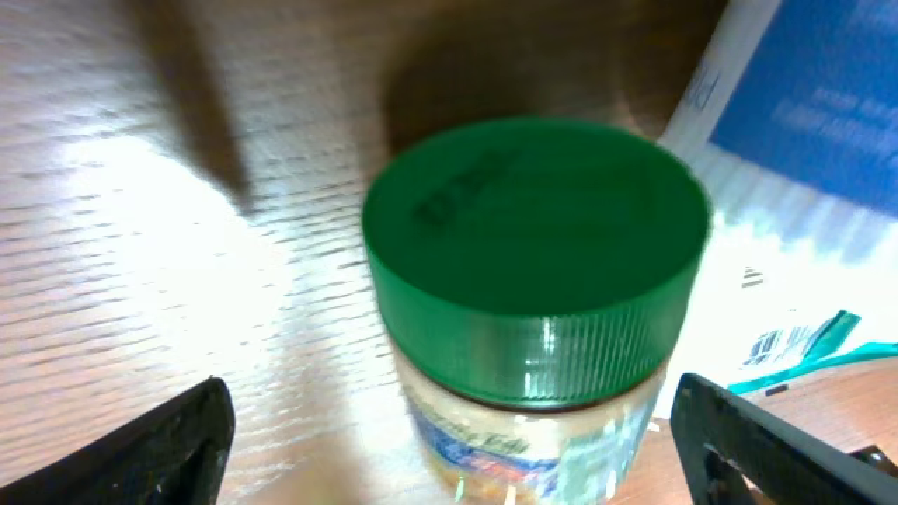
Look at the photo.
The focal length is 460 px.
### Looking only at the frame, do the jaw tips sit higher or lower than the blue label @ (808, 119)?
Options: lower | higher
lower

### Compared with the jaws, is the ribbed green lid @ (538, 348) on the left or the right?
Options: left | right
right

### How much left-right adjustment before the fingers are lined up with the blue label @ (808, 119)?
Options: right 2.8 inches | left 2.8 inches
right 2.8 inches

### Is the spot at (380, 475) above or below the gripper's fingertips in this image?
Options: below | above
below

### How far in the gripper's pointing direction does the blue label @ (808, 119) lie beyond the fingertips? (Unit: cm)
1.8 centimetres.

